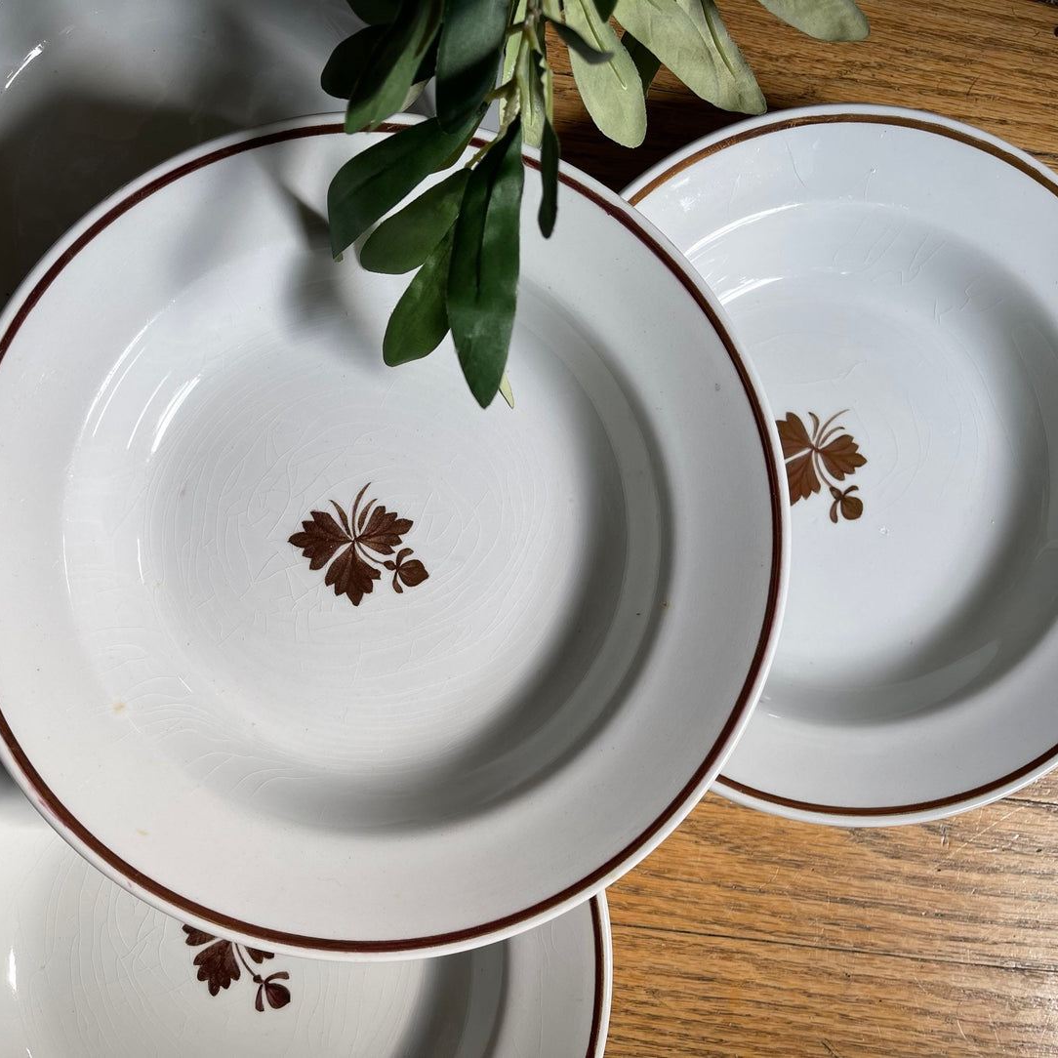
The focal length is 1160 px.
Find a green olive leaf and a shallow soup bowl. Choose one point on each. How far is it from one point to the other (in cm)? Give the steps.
Green olive leaf: at (485, 264), depth ≈ 26.4 cm
Shallow soup bowl: at (354, 563), depth ≈ 35.5 cm
Difference across the image ≈ 8.0 cm
Depth difference = 35.5 - 26.4 = 9.1 cm
Total distance = √(difference across the image² + depth difference²) = √(8.0² + 9.1²) = 12.1 cm
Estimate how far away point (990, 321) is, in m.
0.411
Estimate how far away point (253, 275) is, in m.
0.334
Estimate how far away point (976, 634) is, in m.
0.411
